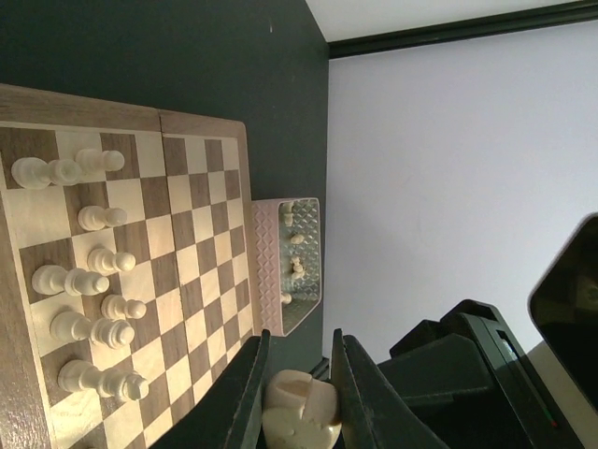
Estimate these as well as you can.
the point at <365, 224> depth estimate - 84 cm
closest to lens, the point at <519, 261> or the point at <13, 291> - The point at <13, 291>
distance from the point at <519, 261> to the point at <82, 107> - 78 cm
